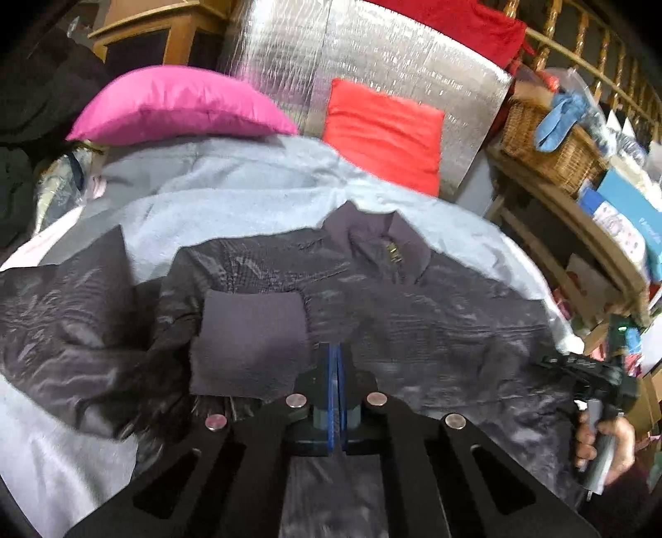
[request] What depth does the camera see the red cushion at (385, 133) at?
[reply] Somewhere near 25.9 in.
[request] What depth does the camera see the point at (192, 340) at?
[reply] Somewhere near 6.4 in.
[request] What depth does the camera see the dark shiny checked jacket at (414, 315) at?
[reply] Somewhere near 10.4 in.
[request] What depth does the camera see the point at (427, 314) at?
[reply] Somewhere near 10.6 in.
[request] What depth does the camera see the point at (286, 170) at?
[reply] Somewhere near 16.8 in.
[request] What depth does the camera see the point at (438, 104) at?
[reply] Somewhere near 27.0 in.
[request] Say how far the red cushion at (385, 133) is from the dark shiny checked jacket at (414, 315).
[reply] It's about 25.0 in.
